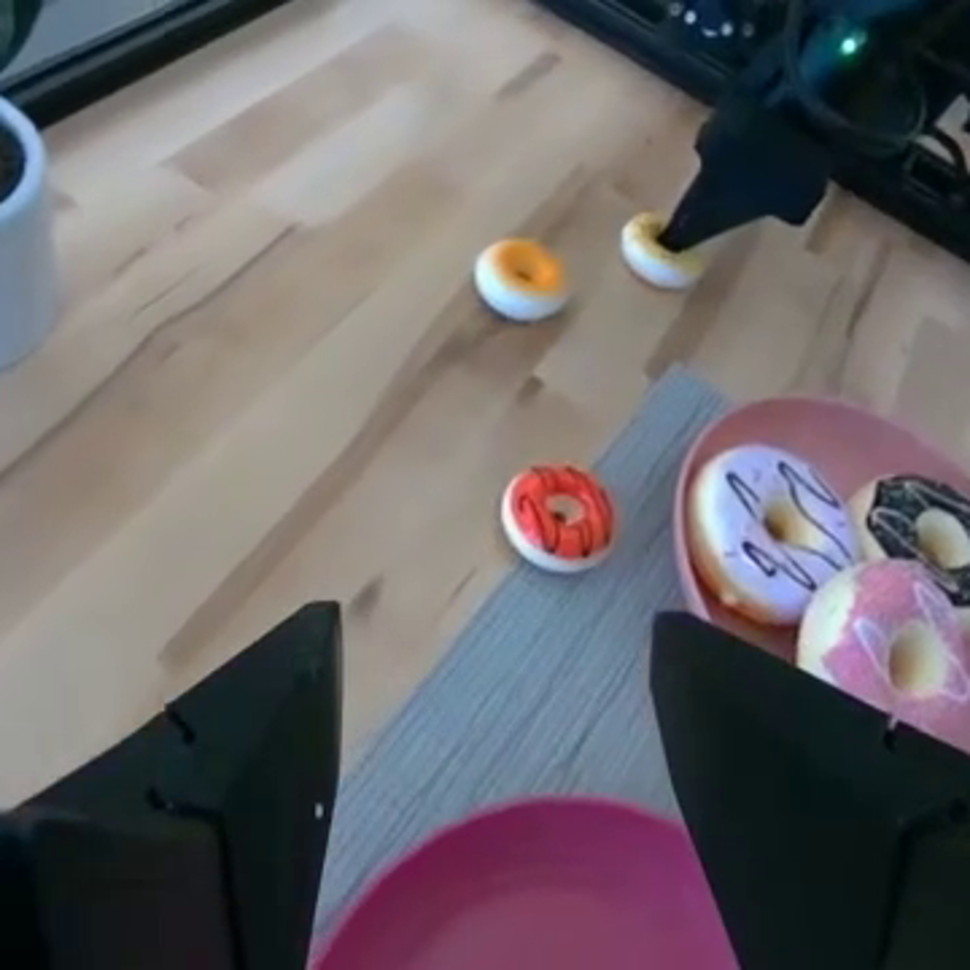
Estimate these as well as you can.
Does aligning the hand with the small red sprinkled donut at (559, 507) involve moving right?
yes
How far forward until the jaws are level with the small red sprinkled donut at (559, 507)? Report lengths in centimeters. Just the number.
29.9
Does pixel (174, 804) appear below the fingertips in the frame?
yes
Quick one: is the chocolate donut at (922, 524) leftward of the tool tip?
no
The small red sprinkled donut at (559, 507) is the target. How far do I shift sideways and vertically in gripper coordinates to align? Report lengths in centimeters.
right by 5.1, down by 9.6
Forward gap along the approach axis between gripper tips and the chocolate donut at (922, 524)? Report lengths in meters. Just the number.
0.314
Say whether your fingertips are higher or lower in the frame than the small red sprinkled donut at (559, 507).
lower
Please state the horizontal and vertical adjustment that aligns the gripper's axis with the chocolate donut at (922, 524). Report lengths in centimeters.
right by 23.9, down by 11.0
